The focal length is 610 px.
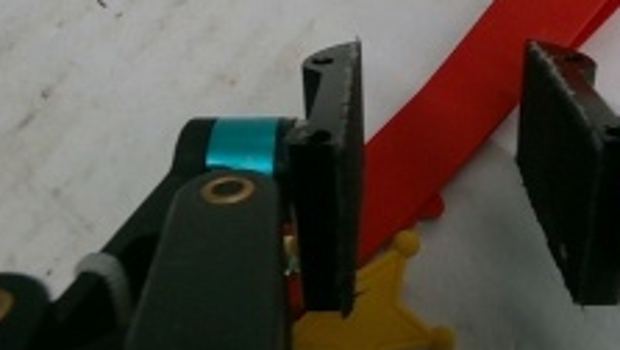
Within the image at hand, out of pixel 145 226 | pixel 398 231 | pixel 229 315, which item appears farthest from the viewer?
pixel 398 231

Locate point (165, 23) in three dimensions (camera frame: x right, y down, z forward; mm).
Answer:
(-32, -35, 141)

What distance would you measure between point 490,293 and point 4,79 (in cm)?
11.8

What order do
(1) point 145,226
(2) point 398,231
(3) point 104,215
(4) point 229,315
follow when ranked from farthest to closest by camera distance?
(3) point 104,215 > (2) point 398,231 > (1) point 145,226 > (4) point 229,315

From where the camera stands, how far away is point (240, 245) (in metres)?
0.062

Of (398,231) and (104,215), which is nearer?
(398,231)

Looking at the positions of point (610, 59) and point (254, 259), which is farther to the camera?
point (610, 59)

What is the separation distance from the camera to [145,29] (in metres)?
0.141

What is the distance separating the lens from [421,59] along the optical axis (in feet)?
0.388

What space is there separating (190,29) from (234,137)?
65 mm

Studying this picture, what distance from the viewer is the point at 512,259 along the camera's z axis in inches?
3.89

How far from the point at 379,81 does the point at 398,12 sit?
1.7cm

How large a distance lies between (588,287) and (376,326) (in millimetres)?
36

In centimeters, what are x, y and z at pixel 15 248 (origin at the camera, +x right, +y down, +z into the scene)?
(-5.6, 1.4, 12.7)

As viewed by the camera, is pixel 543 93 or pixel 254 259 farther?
pixel 543 93

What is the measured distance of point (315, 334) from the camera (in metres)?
0.096

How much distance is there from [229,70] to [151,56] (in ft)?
0.065

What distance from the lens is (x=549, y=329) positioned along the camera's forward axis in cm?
9.3

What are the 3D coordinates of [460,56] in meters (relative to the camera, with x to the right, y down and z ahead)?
(0.028, -0.022, 0.108)

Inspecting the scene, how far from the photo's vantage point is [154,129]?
0.129 metres

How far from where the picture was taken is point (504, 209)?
10.2 cm

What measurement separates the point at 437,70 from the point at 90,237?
0.241 feet

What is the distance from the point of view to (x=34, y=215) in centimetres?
12.9
